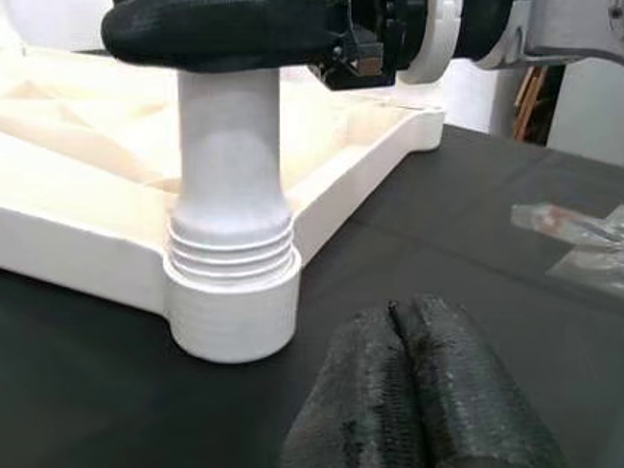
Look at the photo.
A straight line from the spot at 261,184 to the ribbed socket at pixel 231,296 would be 5 cm long.
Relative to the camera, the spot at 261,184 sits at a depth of 25 cm.
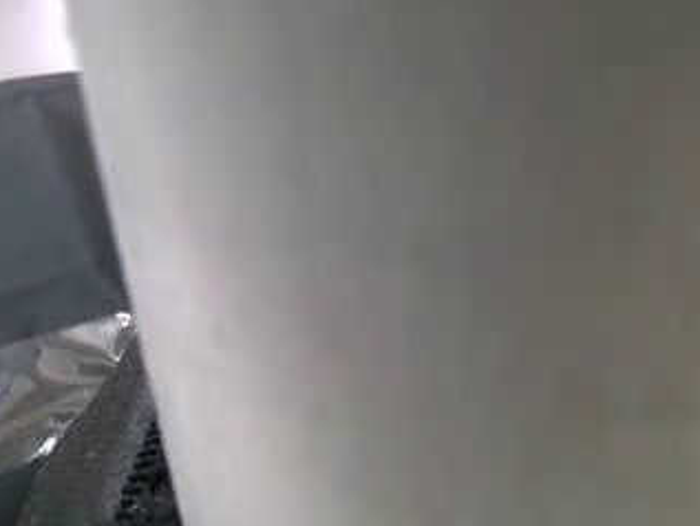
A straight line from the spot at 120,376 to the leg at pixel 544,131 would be 5 cm long.
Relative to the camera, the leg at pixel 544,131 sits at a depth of 4 cm.
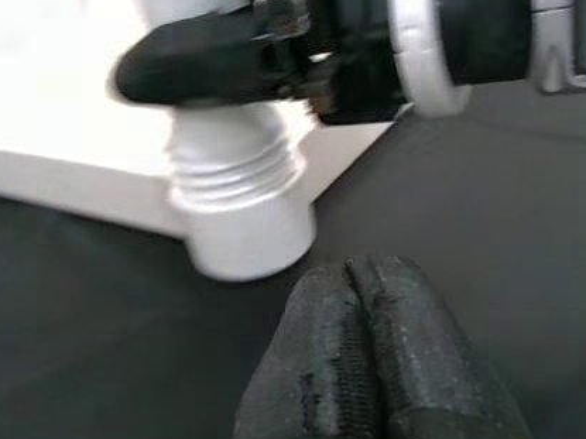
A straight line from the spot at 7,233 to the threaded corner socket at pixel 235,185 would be 21 cm long.
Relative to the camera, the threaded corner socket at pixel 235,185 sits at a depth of 26 cm.
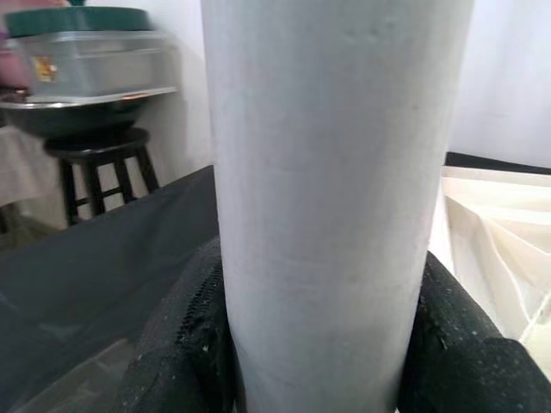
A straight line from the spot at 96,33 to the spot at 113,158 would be 31 cm long.
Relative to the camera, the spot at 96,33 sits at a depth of 83 cm.
